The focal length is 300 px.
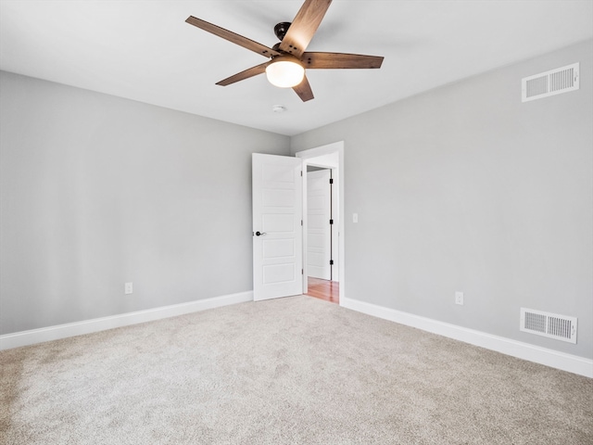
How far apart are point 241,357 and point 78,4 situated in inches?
109

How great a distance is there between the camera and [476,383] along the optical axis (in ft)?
7.02

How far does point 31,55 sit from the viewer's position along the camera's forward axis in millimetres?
2438

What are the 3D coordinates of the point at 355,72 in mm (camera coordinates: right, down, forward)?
(539, -1372, 2738)

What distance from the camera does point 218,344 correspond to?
9.32 ft

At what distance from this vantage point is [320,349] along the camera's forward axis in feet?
8.91

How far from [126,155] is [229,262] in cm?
184

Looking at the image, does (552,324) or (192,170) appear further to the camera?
(192,170)

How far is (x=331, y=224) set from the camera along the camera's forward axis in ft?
19.1

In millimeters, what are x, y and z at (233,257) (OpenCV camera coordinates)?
(-890, 494, 4250)

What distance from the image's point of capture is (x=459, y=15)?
1970 mm

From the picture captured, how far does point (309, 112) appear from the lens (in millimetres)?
3789

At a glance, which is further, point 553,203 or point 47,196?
point 47,196

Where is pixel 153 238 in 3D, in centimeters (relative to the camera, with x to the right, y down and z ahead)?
(-169, 19, 353)

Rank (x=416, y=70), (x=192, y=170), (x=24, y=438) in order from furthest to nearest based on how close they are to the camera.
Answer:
1. (x=192, y=170)
2. (x=416, y=70)
3. (x=24, y=438)

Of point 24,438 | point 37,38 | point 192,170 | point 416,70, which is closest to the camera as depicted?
point 24,438

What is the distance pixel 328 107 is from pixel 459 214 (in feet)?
6.25

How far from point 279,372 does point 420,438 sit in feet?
3.51

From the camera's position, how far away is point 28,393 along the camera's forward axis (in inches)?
80.3

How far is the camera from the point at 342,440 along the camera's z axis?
1.59 meters

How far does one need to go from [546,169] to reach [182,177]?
12.2 ft

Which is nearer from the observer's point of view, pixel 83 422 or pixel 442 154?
pixel 83 422

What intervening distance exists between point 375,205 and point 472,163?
1.15 m
